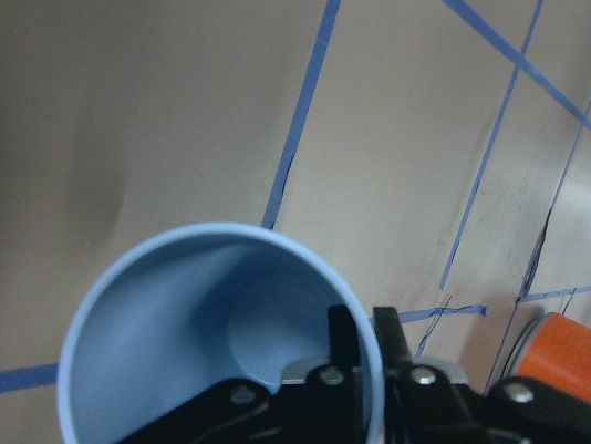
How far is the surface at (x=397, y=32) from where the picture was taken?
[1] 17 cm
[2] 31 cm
2
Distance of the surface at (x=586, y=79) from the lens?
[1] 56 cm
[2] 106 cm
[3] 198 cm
1
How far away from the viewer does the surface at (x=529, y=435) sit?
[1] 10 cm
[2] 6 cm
1
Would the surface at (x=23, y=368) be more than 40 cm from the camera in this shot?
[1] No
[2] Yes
1
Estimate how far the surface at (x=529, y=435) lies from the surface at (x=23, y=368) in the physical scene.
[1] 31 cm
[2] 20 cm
2
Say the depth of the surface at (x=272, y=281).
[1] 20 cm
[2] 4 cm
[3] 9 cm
1
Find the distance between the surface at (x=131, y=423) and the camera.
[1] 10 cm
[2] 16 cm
2
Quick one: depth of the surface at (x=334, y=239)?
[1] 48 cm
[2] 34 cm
2
